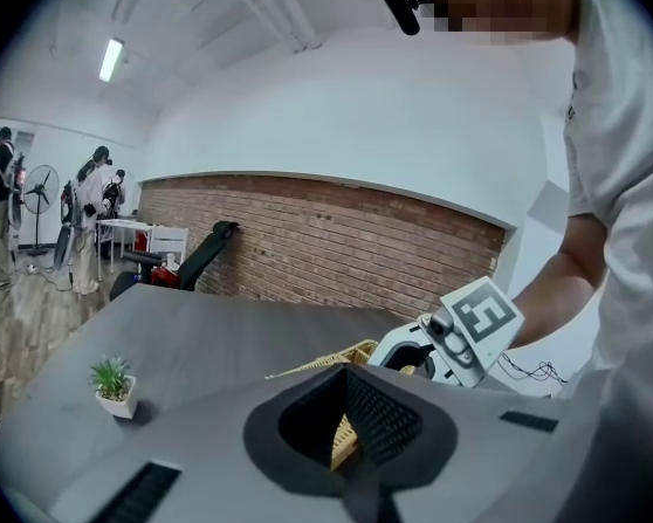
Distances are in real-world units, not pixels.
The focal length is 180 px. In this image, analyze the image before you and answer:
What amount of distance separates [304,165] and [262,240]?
0.638 meters

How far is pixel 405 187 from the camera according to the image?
2.784 feet

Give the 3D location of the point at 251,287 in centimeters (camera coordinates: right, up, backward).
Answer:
(-62.6, -20.6, -140.5)

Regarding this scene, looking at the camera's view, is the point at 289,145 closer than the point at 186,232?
Yes

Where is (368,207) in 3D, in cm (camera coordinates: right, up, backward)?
(25.4, 33.7, -106.1)

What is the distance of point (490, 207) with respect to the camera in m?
0.682

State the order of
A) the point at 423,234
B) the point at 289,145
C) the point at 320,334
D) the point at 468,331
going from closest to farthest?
1. the point at 468,331
2. the point at 320,334
3. the point at 423,234
4. the point at 289,145

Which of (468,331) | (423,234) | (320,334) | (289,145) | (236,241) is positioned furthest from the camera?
(236,241)

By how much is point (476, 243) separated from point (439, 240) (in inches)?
9.04

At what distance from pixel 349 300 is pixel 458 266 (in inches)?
27.42

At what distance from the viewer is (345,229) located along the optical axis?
111.4cm

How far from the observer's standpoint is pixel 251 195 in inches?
55.31

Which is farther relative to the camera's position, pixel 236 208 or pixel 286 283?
pixel 236 208

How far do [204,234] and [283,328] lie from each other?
1.661 m

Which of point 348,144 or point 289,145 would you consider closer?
point 348,144

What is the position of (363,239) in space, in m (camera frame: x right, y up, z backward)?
(0.226, 0.139, -1.073)

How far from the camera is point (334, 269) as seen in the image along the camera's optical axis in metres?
1.144

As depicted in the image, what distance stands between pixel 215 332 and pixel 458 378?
1.712ft

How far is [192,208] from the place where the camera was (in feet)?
5.767

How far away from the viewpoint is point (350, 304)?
1.107 metres

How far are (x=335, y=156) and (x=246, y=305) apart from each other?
94.5cm

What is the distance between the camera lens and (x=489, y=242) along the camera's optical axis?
787mm

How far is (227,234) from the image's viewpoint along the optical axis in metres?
1.336
